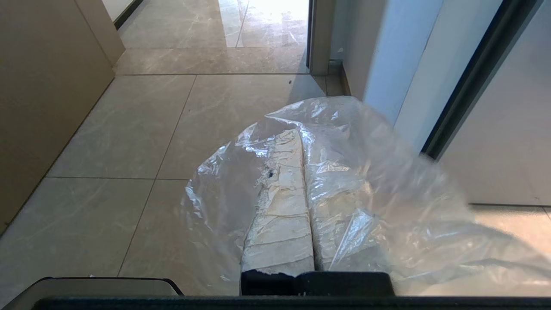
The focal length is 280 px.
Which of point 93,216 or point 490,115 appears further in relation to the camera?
point 93,216

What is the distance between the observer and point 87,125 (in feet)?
3.722

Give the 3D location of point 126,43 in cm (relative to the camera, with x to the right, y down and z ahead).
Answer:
(-83.7, -63.6, 156.2)

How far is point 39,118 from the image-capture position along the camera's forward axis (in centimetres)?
94.7

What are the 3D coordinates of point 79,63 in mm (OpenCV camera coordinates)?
(-795, -377, 1123)

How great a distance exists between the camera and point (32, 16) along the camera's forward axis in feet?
3.050

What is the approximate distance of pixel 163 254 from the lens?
78.1 centimetres

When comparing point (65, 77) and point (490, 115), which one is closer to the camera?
point (490, 115)

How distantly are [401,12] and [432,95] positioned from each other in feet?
0.669

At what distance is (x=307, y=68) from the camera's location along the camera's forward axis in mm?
1339

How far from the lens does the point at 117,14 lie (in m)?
1.698

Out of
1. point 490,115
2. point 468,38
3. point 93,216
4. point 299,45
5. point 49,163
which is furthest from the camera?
point 299,45

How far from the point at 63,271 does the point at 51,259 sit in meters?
0.060

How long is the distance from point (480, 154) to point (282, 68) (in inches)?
36.19

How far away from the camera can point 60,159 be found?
3.350 feet

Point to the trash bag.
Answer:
(366, 181)

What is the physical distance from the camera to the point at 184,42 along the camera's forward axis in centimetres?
154.5

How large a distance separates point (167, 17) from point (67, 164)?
46.98 inches
